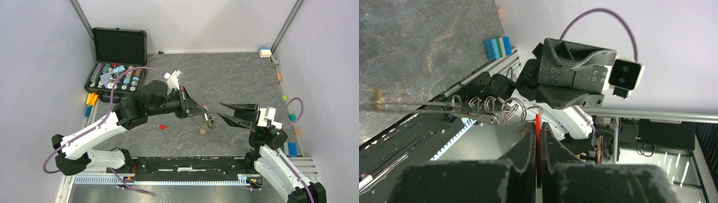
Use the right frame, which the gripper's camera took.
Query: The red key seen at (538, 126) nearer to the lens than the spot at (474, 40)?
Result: yes
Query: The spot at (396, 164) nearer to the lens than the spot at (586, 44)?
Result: yes
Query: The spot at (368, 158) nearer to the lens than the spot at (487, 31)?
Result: yes
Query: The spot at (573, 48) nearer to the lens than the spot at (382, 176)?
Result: yes
